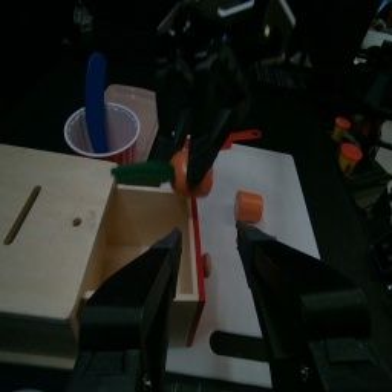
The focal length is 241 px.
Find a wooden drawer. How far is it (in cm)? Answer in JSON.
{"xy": [54, 215], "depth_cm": 21.5}
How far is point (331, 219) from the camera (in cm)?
37.5
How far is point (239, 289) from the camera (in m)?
0.292
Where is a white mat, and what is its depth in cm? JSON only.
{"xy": [283, 230], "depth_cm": 35.2}
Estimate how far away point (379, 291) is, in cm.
31.5
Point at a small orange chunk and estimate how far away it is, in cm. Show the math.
Position in the image: (250, 204)
Edge pixels: (236, 206), (262, 206)
Apparent size = 262 − 236 = 26 px
Physical size ≈ 3.6 cm
Depth = focal length × physical size / apparent size = 241 × 3.6 / 26 = 33.4 cm
